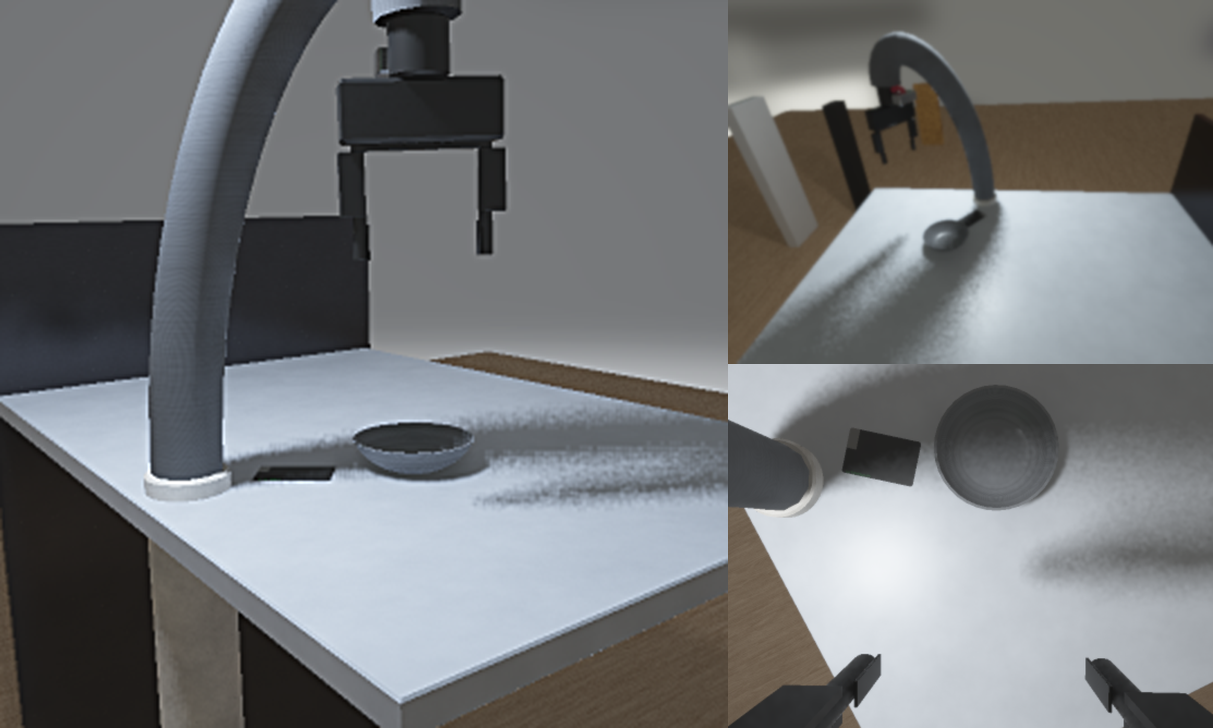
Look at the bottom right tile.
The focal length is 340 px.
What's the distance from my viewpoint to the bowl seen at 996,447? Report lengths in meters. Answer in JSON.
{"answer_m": 0.397}

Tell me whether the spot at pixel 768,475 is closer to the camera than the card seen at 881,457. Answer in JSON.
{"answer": true}

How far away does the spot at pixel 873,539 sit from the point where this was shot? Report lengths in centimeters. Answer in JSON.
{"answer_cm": 40.9}

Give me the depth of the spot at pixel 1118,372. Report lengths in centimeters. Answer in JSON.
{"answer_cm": 39.4}

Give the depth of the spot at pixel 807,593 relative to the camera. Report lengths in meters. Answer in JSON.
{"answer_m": 0.413}

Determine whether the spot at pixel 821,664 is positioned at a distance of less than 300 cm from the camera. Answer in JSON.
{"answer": true}

